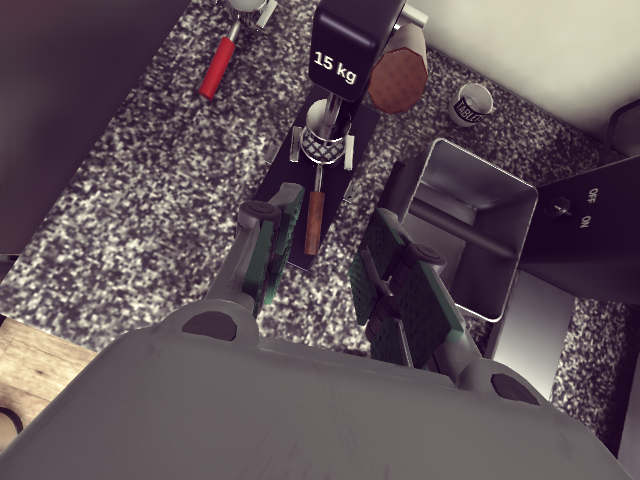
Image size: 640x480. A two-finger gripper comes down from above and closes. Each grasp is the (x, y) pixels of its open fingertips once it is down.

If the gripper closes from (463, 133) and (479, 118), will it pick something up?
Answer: No

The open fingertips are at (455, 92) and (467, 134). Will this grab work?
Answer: No

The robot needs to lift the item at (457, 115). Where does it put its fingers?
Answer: [[446, 96], [476, 130]]

